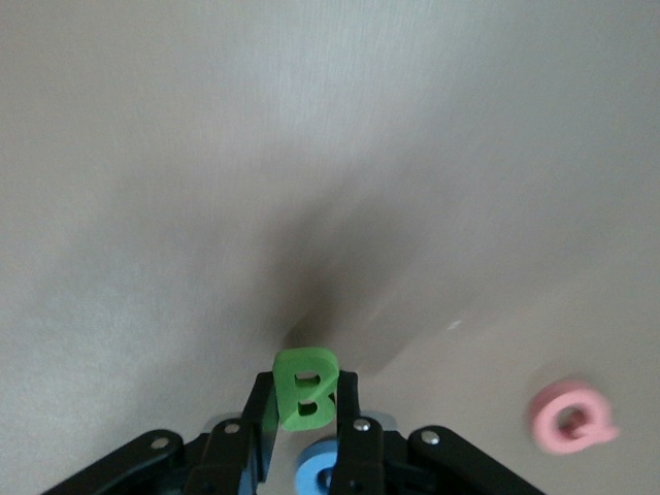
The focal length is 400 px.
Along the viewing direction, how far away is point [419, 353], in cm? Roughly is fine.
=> That's 17 cm.
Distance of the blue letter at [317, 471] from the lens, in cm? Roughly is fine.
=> About 18 cm.
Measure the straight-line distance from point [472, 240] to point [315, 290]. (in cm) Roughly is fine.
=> Just about 7 cm.
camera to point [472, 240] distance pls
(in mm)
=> 164 mm or so.
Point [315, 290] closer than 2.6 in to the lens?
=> no
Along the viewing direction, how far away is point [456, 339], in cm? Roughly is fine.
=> Roughly 17 cm.
